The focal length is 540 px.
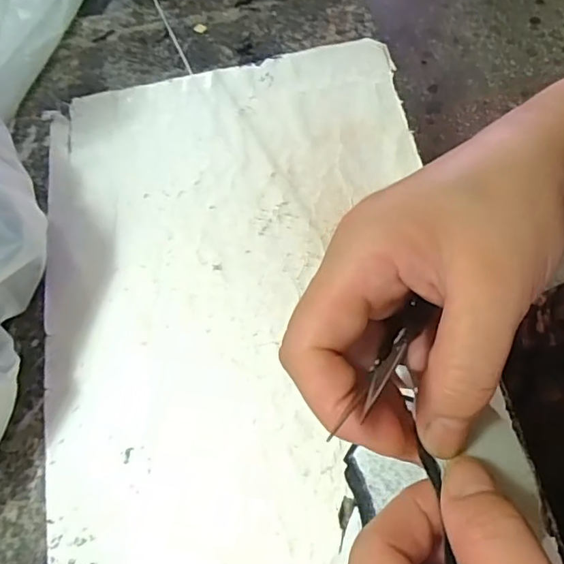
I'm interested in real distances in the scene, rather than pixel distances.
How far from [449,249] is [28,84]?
0.396 metres

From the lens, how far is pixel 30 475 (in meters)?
0.318

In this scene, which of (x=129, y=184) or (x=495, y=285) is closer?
(x=495, y=285)

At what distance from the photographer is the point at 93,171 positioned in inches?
15.58

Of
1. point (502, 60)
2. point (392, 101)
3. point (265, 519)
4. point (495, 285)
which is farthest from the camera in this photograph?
point (502, 60)

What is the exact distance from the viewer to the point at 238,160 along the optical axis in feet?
1.265

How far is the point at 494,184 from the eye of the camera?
0.166 metres

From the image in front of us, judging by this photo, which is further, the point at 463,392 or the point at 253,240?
the point at 253,240

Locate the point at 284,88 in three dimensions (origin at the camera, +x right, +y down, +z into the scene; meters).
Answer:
(0.003, -0.145, 0.404)

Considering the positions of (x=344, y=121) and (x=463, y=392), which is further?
(x=344, y=121)

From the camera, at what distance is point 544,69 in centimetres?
126.9

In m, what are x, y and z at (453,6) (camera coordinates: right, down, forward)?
(0.485, -0.781, 1.458)

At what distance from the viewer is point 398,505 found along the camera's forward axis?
0.169m

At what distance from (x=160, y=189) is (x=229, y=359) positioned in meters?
0.133

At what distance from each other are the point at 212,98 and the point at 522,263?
12.29 inches

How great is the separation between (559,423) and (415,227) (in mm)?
328

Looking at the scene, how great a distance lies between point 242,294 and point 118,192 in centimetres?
12.0

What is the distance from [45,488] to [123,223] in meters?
0.163

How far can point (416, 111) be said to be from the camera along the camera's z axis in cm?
131.2

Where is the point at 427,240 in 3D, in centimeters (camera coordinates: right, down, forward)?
(4.6, -1.3, 16.6)

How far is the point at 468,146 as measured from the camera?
0.186 m

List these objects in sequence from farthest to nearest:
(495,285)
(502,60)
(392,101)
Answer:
(502,60)
(392,101)
(495,285)

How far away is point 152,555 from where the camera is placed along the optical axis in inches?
11.37
